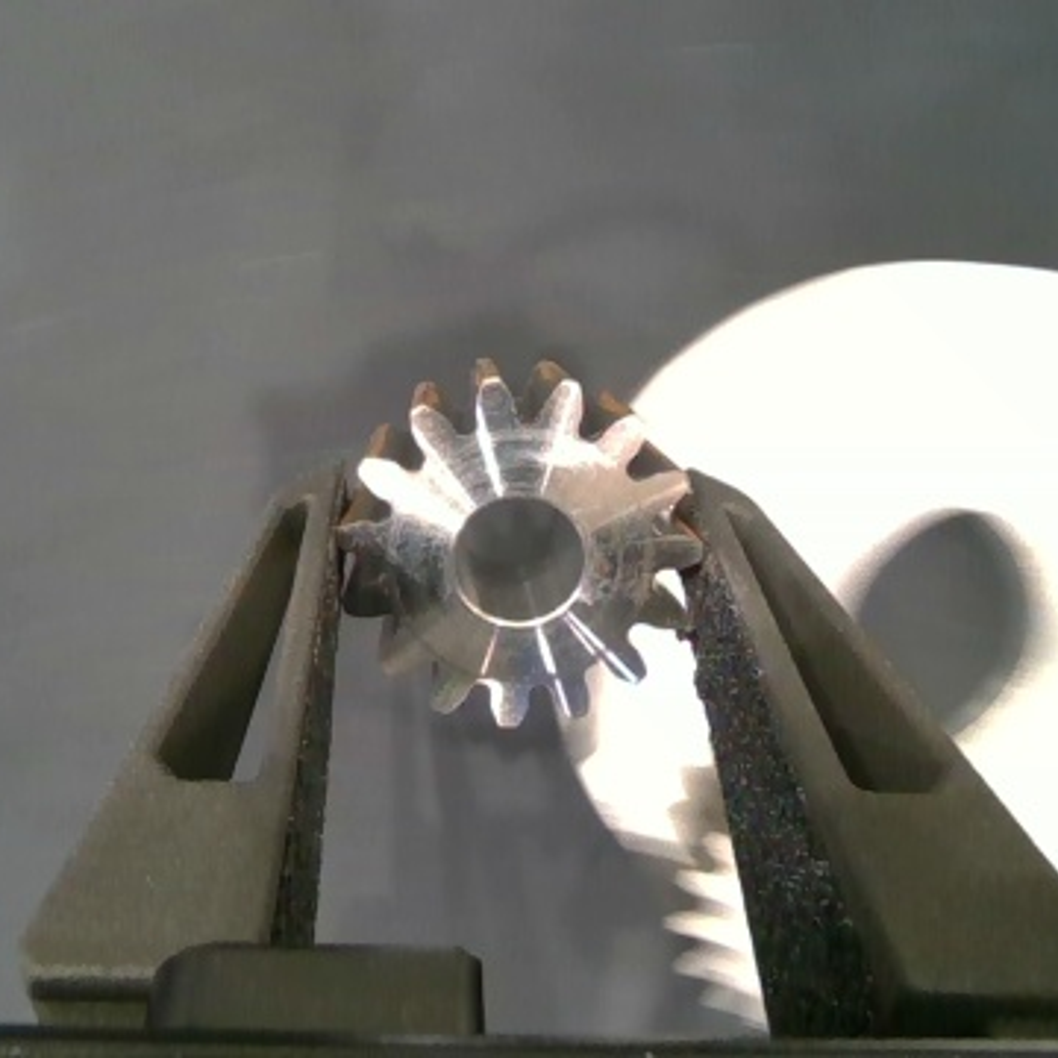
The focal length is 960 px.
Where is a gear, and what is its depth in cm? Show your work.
Pixel: (524, 545)
Opposite edges: (429, 664), (619, 418)
Size in pixels = sqrt((619 - 429)^2 + (664 - 418)^2) = 311 px
Real size ≈ 3.6 cm
Distance = focal length * real size / size in pixels = 960 * 3.6 / 311 = 11.1 cm
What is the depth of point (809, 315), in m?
0.177
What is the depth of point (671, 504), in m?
0.108
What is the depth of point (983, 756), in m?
0.191
